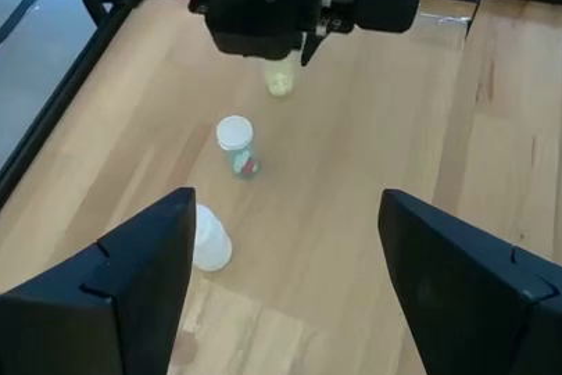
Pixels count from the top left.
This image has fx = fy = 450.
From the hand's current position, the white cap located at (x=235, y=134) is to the left.
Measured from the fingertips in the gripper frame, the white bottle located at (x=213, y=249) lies 0.035 meters to the left, 0.125 meters down and 0.171 meters forward.
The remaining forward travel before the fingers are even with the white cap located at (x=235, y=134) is 0.216 meters.
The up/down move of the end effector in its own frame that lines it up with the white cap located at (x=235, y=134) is 0.056 meters down.
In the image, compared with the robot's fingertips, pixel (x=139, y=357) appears lower.
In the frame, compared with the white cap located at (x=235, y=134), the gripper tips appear lower.
